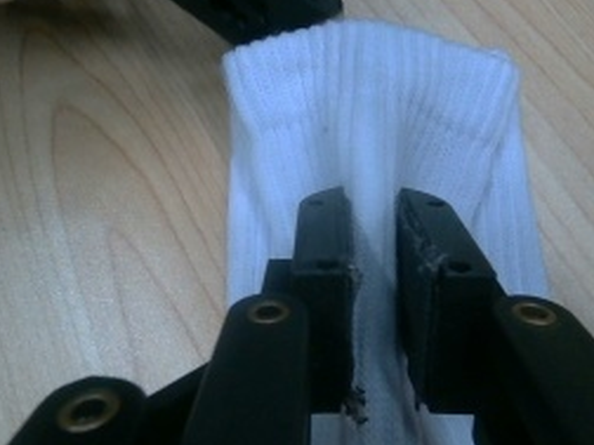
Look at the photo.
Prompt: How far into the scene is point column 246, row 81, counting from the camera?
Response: 10.6cm

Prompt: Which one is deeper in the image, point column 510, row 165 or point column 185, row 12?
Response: Point column 185, row 12

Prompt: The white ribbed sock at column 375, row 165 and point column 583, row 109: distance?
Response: 7.2cm

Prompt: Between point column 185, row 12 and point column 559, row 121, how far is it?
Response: 10.6cm

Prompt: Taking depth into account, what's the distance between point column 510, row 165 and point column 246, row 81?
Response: 5.9cm

